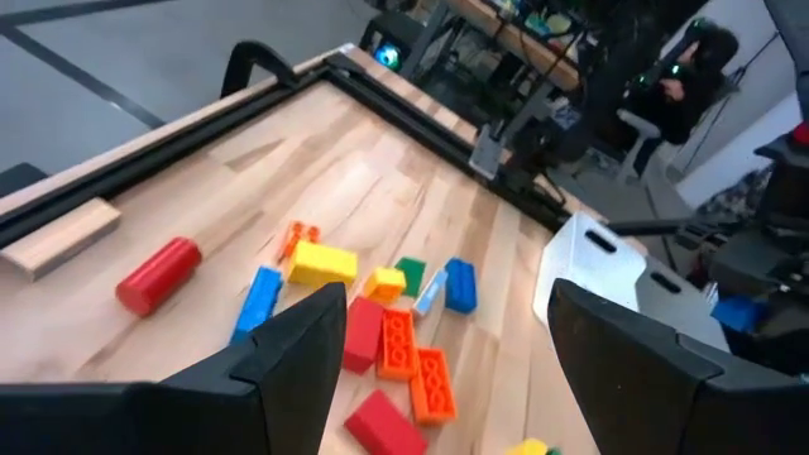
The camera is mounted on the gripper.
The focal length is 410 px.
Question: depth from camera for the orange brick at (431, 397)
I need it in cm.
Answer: 36.1 centimetres

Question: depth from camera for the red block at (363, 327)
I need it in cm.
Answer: 36.6 centimetres

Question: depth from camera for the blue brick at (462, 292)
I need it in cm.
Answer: 47.5 centimetres

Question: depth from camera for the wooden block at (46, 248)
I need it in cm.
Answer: 29.4 centimetres

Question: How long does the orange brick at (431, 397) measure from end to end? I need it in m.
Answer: 0.068 metres

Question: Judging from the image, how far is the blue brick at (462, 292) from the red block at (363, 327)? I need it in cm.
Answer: 15.0 centimetres

